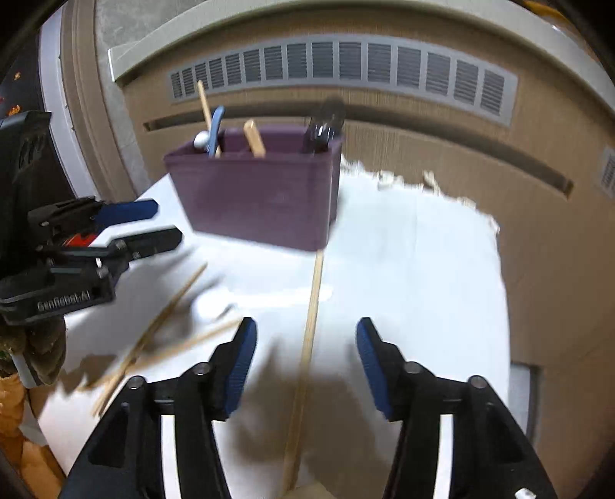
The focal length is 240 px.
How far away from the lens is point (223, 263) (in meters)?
0.24

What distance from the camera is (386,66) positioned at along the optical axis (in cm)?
20.7

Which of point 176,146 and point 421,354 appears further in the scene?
point 176,146

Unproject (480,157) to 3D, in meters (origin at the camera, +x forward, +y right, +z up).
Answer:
(0.233, 0.235, 0.138)

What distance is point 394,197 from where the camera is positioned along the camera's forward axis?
0.30m

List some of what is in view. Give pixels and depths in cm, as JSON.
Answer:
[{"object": "purple box", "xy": [261, 200], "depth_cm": 20.7}, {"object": "white table", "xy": [423, 268], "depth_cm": 22.0}, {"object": "pale wooden stick", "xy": [307, 345], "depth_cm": 17.5}]

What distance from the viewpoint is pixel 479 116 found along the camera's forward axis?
19.5 centimetres

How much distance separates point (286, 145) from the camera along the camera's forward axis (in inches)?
9.32

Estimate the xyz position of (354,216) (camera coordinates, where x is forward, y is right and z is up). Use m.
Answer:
(0.277, 0.057, 0.052)

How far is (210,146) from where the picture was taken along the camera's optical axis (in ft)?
0.78

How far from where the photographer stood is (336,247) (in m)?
0.25

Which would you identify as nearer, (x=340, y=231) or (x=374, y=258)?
(x=374, y=258)

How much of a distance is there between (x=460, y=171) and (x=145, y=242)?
0.36 metres

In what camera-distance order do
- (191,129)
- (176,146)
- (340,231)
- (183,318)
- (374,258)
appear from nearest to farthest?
(183,318), (374,258), (340,231), (191,129), (176,146)

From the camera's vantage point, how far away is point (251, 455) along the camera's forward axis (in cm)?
11.6

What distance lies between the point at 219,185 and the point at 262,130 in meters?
0.09

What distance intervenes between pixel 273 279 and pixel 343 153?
22.2 cm

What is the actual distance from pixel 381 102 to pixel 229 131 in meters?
0.20
